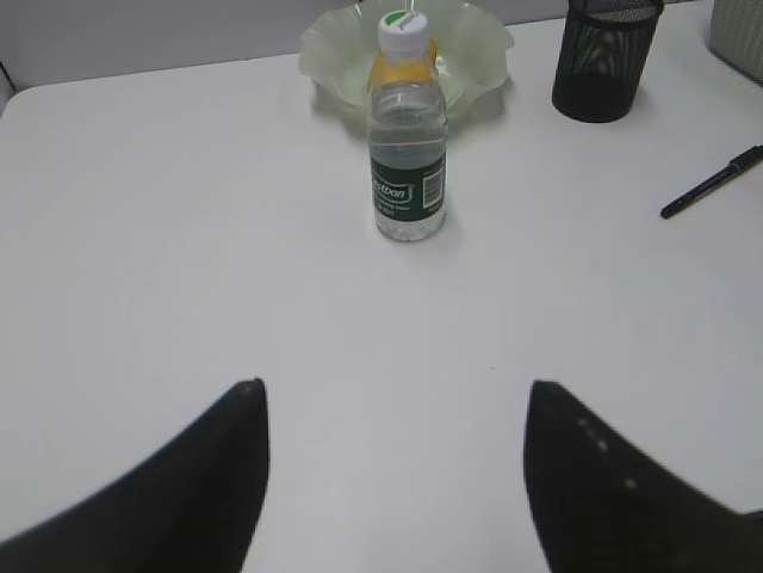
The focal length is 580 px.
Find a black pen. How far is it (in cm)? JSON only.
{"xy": [751, 158], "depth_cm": 51.6}
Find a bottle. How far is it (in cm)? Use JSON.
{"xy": [407, 110], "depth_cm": 39.4}
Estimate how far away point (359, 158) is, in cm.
55.4
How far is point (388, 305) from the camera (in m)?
0.439
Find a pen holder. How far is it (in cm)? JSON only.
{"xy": [608, 32], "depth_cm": 51.5}
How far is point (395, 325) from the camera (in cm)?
42.6
